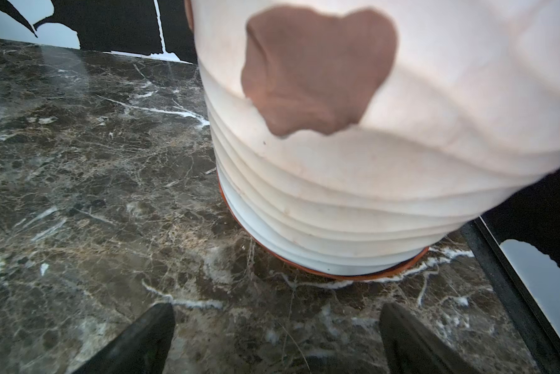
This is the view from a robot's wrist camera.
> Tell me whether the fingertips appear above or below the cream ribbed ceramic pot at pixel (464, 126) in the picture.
Below
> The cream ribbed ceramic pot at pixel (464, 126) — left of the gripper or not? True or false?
False
